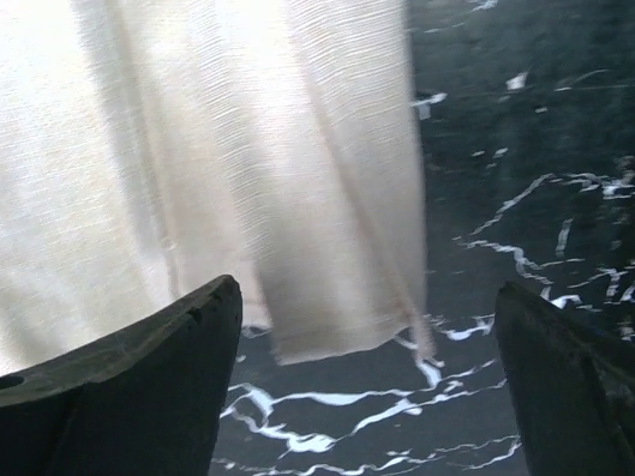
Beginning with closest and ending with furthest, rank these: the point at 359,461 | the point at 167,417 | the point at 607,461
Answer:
1. the point at 607,461
2. the point at 167,417
3. the point at 359,461

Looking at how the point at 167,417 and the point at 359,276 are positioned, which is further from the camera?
the point at 359,276

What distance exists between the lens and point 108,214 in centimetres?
18.4

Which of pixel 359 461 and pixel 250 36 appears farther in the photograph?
pixel 359 461

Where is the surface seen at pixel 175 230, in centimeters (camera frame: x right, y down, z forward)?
(-4.9, -0.3, 18.9)

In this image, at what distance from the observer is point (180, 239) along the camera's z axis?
190 millimetres

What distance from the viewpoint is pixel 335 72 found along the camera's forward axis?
167 millimetres

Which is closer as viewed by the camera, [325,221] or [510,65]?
[510,65]

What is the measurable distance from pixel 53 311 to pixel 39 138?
0.06m

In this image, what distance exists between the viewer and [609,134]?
0.596ft

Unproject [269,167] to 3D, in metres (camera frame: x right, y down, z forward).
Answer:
(-0.016, -0.024, 0.181)

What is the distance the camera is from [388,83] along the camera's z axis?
169 millimetres

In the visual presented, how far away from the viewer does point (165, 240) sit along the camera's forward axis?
0.623 feet

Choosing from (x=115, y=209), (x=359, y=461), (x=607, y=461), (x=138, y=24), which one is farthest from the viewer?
(x=359, y=461)

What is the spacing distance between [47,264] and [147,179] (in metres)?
0.05

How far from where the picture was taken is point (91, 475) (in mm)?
76

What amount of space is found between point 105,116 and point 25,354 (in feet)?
0.29

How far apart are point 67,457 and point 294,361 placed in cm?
15.3

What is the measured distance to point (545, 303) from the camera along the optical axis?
11.5cm

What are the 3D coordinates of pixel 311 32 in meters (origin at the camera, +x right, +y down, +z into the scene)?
(-0.001, -0.064, 0.161)

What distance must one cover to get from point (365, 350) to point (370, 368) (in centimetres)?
1.0

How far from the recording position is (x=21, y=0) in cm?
15.1

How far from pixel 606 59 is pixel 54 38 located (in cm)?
17.7
